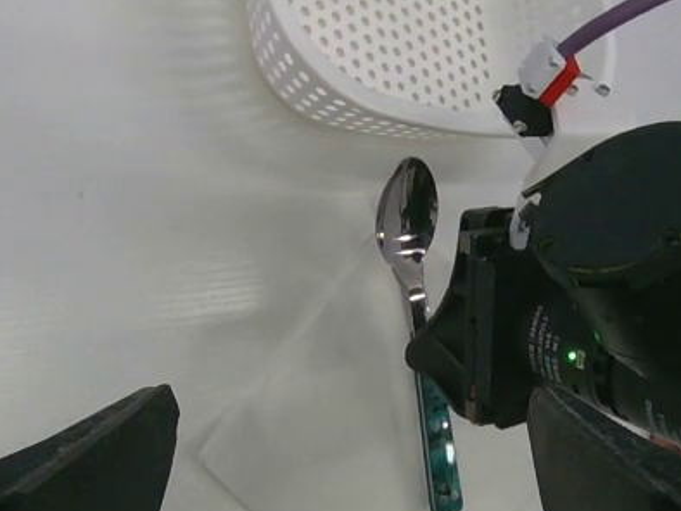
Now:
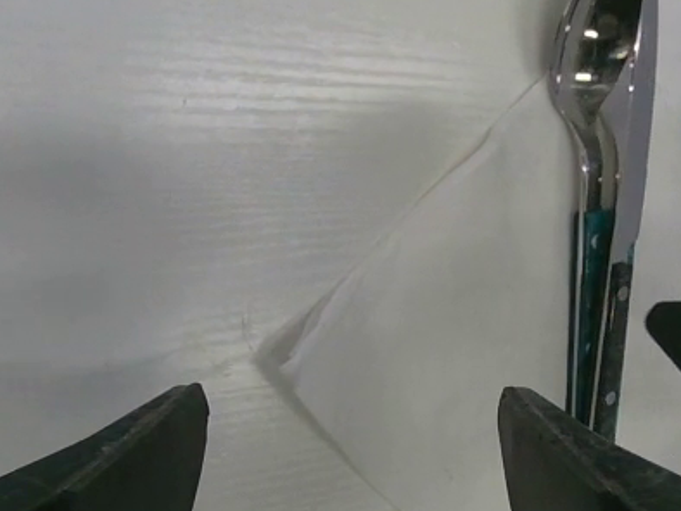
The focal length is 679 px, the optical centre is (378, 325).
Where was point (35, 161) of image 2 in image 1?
[49, 351]
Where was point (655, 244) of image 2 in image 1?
hidden
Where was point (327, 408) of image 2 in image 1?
[237, 481]
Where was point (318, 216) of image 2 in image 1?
[215, 362]
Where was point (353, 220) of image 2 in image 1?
[237, 362]
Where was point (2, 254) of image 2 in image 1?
[33, 402]
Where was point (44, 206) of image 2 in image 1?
[54, 374]
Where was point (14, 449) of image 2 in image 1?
out of view
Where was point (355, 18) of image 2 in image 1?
[222, 251]
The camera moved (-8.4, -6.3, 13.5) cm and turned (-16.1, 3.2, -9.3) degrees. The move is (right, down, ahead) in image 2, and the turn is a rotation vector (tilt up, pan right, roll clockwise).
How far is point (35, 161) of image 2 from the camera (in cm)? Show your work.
Match in image 1: (49, 351)
Lens distortion: small
Without the rotation = (49, 351) rotated by (16.1, -3.2, 9.3) degrees = (2, 94)
Parallax in y = 94 - 161 = -67 px
Pixels from centre = 94 - 325 = -231 px
Depth = (focal length × move down - pixels from centre × move ahead) / parallax = (679 × (-6.3) - (-231) × 13.5) / (-67) = (-4277.7 - (-3118.5)) / (-67) = -1159.2 / (-67) = 17.3 cm
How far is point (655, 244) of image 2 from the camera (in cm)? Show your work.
Match in image 1: hidden, so can't triangulate
Depth by eye ≈ 30.9 cm
